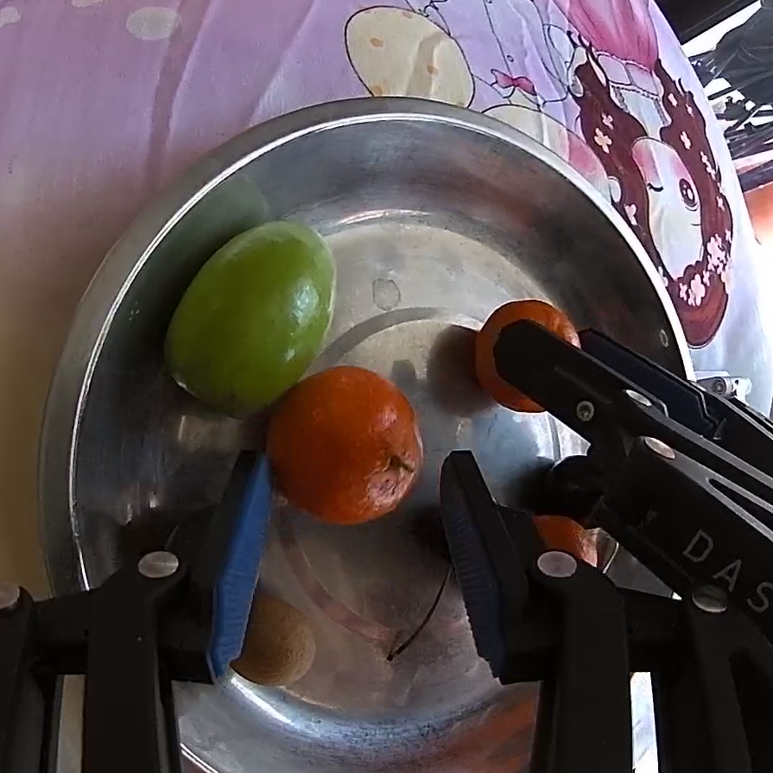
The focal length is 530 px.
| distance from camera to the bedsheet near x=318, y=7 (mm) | 181 |
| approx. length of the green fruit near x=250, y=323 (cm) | 5.1 |
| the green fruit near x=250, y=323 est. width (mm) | 35 |
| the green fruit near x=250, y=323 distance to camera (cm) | 12.0 |
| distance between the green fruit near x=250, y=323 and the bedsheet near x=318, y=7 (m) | 0.140 |
